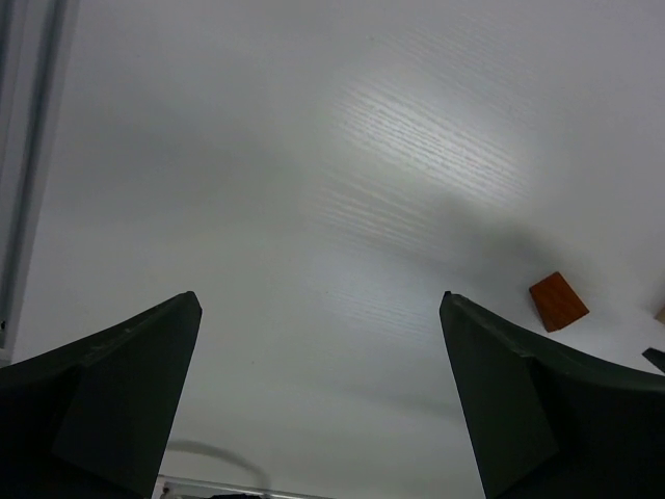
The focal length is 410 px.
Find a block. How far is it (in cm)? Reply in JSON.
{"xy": [559, 307], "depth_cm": 34.4}
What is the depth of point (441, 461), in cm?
42.2
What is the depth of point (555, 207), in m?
0.324
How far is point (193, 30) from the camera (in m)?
0.235
